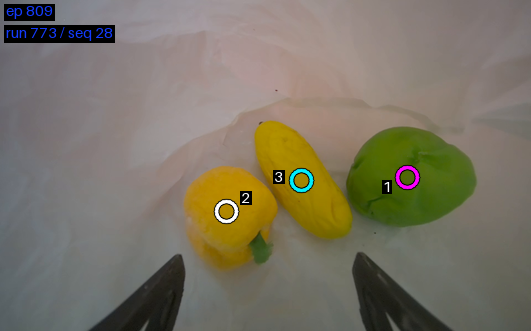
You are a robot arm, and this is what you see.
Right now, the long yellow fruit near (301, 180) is 3 in from the gripper tips.
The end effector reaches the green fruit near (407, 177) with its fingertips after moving 4 in right, 1 in up and 2 in forward.
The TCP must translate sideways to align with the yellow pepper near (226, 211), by 1 in left.
